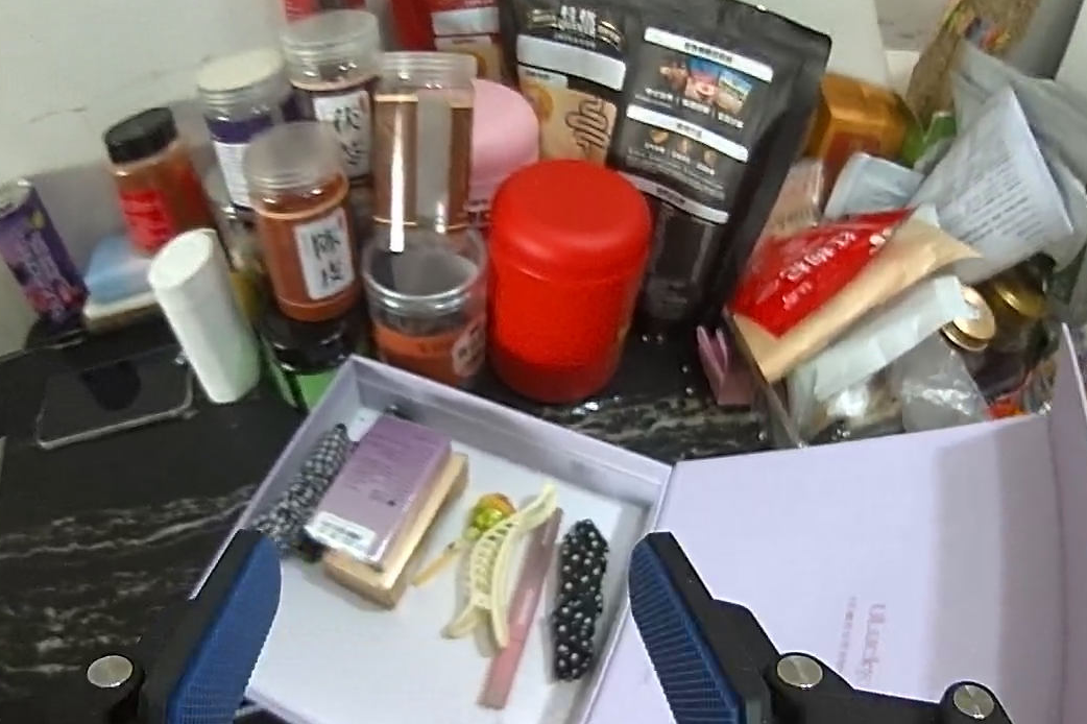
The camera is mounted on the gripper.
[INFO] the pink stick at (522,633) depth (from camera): 13.6 inches.
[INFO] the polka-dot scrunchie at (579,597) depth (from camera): 13.6 inches.
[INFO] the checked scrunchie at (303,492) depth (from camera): 14.4 inches.
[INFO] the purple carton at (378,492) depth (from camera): 14.1 inches.
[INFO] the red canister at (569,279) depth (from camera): 14.4 inches.
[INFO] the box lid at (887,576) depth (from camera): 8.7 inches.
